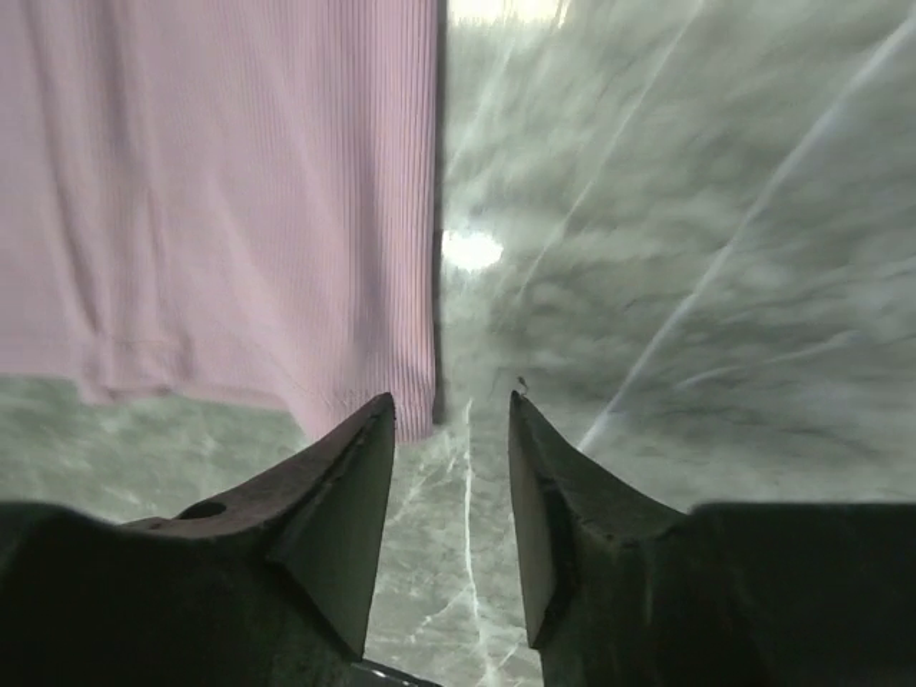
| the ribbed pink cloth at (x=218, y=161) distance from fingertips (millimeters) | 111 |
